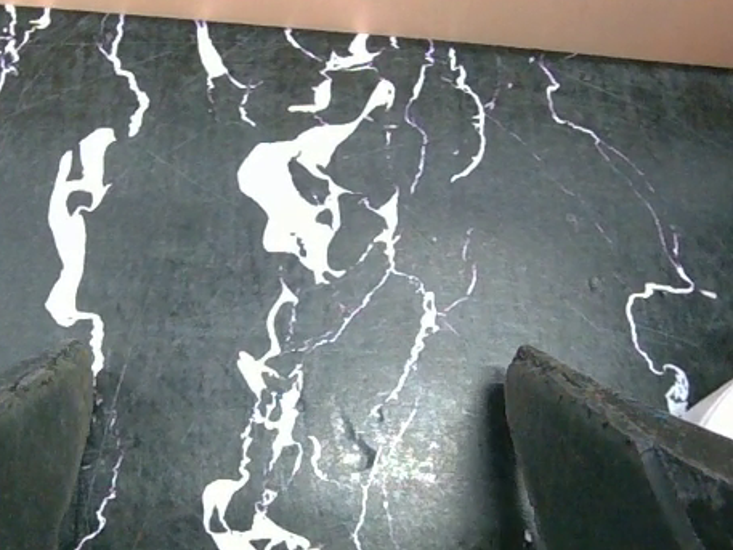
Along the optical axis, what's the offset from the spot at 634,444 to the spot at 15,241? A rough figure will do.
6 centimetres

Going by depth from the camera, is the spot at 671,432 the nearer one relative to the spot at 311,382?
yes

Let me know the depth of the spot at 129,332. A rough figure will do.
15 centimetres

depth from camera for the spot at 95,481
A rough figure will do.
14 centimetres

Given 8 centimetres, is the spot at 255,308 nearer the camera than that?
no

